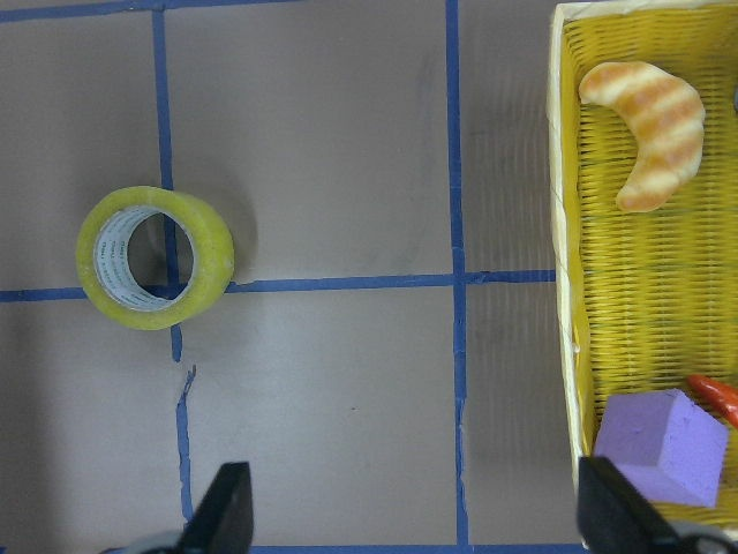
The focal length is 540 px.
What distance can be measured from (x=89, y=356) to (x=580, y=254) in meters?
0.429

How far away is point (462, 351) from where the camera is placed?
0.453m

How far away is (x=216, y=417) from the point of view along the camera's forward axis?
47.0cm

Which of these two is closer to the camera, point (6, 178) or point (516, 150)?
point (516, 150)

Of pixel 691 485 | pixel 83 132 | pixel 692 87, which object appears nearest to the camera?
pixel 691 485

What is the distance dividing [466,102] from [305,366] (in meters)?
0.259

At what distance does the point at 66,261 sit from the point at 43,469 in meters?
0.191

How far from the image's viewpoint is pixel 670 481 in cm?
35.0

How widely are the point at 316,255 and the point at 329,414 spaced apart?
0.138 m

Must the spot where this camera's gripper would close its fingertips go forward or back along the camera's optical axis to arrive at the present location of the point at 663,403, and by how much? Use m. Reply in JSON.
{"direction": "forward", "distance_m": 0.212}

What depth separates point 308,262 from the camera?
45.4cm

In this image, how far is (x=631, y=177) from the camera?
0.414 m

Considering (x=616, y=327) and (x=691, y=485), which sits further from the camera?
(x=616, y=327)

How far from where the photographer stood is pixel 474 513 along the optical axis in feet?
1.519

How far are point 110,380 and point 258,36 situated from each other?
323 mm

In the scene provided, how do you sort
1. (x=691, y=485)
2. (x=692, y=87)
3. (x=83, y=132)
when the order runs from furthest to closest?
(x=83, y=132), (x=692, y=87), (x=691, y=485)

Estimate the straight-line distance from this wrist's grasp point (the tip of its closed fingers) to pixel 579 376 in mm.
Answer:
263

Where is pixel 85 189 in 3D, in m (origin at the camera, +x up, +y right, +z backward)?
(0.077, -0.246, -0.462)

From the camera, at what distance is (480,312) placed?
449mm

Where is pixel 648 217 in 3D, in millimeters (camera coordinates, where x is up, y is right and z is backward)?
(49, 224, -430)

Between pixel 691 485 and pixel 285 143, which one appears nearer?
pixel 691 485

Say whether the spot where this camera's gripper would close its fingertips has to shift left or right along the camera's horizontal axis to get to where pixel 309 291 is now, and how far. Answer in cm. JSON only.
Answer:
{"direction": "left", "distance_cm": 6.4}

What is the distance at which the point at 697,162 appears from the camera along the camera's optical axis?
15.51 inches

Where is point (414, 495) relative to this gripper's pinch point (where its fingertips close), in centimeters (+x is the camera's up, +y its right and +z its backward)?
(-13.0, 2.6, -30.5)

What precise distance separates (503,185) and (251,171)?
0.210 m

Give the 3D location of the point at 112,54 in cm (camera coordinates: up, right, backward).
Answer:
(18.9, -21.7, -45.0)

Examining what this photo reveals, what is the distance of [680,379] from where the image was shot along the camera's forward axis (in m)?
0.437
